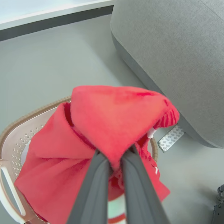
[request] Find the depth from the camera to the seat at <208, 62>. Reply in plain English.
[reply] Roughly 33.8 cm from the viewpoint.
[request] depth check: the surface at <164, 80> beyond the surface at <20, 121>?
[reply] yes
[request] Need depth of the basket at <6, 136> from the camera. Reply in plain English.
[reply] Around 28.2 cm.
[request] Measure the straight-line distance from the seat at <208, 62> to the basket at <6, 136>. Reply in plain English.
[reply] About 44.8 cm apart.
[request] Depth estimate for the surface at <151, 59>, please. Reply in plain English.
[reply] It's about 45.3 cm away.
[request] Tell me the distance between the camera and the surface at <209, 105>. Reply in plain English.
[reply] 37.6 cm or so.
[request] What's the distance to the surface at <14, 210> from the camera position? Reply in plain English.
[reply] The camera is 21.3 cm from the surface at <14, 210>.
